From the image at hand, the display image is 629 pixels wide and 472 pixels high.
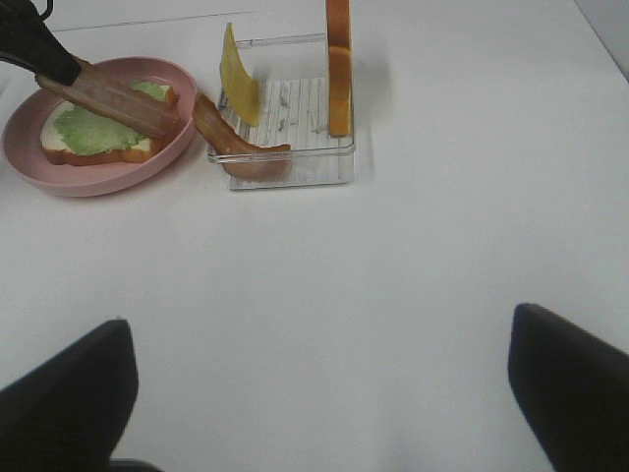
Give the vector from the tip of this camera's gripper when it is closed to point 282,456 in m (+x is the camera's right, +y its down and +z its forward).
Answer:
(-0.021, 0.123, 0.199)

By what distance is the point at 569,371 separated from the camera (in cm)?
9.6

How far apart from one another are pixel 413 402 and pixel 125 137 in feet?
1.21

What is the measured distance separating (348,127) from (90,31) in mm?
437

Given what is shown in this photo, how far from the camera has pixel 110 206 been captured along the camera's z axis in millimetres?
477

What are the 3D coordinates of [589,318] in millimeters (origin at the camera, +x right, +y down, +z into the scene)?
(197, 72, 356)

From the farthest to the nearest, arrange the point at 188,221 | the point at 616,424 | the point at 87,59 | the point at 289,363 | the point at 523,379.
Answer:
the point at 87,59 > the point at 188,221 > the point at 289,363 > the point at 523,379 > the point at 616,424

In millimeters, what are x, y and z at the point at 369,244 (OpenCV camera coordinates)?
(46, 23, 418)

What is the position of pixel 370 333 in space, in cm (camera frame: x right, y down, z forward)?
(4.1, 8.6, 36.6)

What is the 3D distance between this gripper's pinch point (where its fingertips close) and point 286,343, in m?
0.26

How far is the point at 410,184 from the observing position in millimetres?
455

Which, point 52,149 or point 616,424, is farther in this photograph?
point 52,149

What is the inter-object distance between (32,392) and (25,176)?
0.46 meters

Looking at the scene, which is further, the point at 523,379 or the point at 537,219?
the point at 537,219

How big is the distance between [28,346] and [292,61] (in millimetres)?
408

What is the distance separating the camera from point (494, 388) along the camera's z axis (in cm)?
33.2

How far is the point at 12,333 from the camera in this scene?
39.9cm

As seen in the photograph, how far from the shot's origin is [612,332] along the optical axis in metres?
0.35

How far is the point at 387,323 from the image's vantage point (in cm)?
37.0

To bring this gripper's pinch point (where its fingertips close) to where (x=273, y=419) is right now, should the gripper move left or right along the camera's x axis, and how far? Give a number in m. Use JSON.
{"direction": "left", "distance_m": 0.028}

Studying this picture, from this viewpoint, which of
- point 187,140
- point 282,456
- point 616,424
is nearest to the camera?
point 616,424

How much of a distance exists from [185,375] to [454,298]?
0.686 feet

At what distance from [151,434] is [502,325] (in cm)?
25.7

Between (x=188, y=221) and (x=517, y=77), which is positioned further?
(x=517, y=77)

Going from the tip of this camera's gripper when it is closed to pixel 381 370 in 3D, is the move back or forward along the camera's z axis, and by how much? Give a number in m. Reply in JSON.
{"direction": "forward", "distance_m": 0.227}

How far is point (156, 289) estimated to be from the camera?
41.1cm

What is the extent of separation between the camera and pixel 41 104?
559 mm
